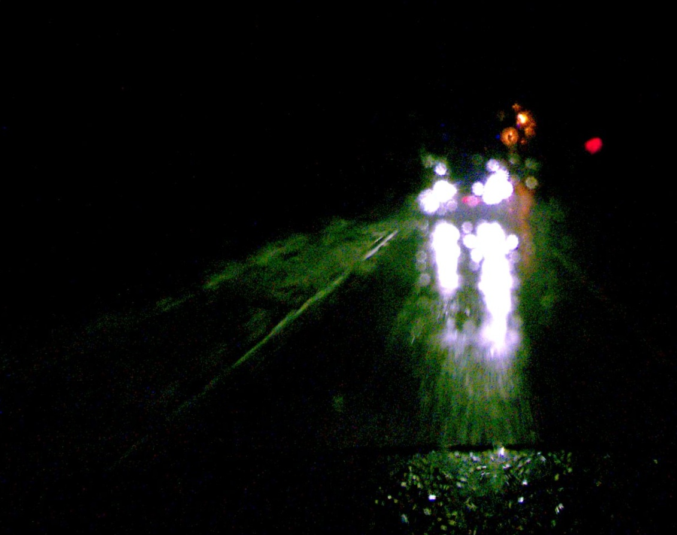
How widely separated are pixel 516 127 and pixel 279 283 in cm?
6581

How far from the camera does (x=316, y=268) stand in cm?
891

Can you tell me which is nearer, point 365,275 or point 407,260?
point 365,275

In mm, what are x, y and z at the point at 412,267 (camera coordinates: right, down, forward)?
(1163, 34, 9017)

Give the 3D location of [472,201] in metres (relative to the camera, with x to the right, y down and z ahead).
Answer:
(3.94, -1.91, 16.09)

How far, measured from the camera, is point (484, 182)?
17.5 metres

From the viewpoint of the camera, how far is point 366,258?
384 inches

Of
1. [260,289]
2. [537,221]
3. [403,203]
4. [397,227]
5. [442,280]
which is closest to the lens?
[260,289]

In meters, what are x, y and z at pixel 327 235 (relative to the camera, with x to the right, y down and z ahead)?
(-0.25, -0.69, 12.27)

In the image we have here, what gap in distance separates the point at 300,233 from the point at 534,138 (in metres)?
58.4

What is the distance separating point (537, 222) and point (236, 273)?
9.05 m

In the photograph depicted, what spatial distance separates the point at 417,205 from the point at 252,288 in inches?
530

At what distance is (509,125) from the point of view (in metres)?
67.4

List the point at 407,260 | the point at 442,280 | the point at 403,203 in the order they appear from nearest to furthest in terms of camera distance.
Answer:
the point at 442,280 < the point at 407,260 < the point at 403,203

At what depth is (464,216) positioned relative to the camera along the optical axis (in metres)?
16.7

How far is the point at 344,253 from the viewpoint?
33.7 feet

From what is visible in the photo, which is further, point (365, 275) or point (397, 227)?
point (397, 227)

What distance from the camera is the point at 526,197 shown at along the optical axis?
25323mm

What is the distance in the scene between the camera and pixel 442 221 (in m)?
16.1

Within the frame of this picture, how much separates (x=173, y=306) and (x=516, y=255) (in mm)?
5711

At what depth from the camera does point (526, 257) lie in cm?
936

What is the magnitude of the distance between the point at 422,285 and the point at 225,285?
8.40ft

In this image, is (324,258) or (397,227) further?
(397,227)
